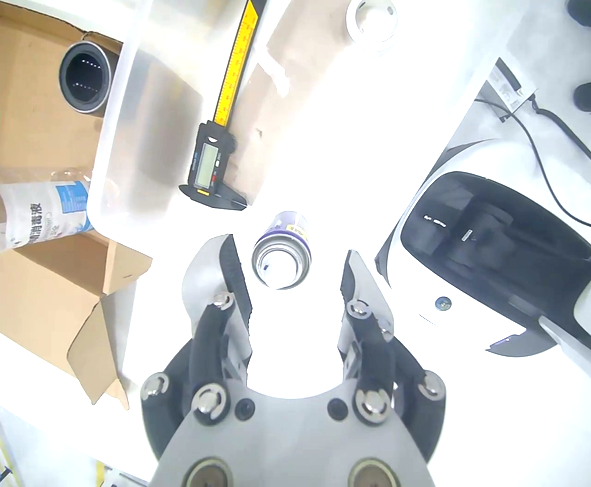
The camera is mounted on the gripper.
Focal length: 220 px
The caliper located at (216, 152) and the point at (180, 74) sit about 6.4 centimeters from each other.
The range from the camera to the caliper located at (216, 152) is 20.8 centimeters.
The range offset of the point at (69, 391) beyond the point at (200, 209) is 12.8 centimeters.
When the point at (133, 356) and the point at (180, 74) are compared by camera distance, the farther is the point at (133, 356).
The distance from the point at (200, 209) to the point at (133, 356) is 26.2 centimeters.
